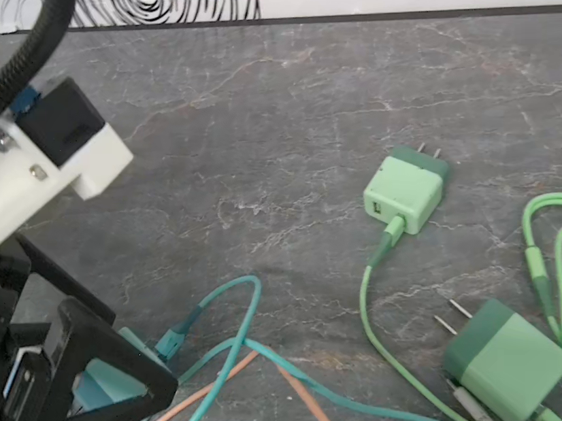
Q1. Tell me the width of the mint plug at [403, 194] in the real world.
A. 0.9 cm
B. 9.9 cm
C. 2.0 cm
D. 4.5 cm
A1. D

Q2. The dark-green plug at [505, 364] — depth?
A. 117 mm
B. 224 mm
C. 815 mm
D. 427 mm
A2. B

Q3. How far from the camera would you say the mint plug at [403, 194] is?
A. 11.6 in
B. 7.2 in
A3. A

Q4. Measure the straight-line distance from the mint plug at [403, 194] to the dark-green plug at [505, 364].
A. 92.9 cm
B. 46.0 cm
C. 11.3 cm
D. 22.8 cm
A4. C

